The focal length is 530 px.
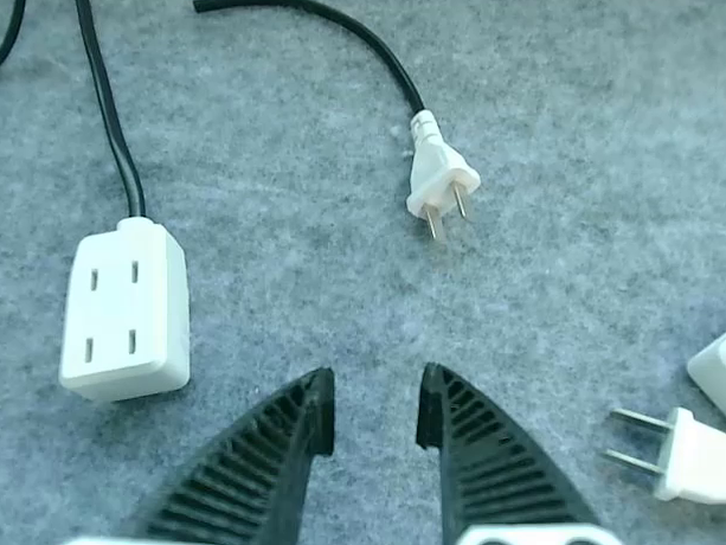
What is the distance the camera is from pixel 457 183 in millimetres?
170

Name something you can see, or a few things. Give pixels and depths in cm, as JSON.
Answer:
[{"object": "white outlet socket", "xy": [123, 309], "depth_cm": 15.4}, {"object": "white two-prong plug", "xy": [439, 180], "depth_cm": 17.0}]

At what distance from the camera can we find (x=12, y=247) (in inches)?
7.27

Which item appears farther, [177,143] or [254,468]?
[177,143]

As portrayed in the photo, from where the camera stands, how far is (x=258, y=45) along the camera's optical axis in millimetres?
219

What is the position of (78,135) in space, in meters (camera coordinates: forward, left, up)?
(0.202, 0.105, 0.050)

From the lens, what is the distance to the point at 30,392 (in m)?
0.166

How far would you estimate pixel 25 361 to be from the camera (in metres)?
0.169

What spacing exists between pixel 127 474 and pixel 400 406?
8.1cm

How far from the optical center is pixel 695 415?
15.3 centimetres

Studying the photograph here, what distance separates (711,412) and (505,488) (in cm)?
10.2

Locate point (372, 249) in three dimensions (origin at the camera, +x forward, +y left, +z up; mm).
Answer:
(180, -3, 8)

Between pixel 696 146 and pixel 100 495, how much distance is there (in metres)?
0.228

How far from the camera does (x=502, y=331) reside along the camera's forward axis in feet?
0.548

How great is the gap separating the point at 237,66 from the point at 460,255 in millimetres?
117

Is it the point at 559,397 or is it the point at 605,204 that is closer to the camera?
the point at 559,397

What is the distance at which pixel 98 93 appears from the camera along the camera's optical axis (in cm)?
20.7

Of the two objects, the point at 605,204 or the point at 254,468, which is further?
the point at 605,204
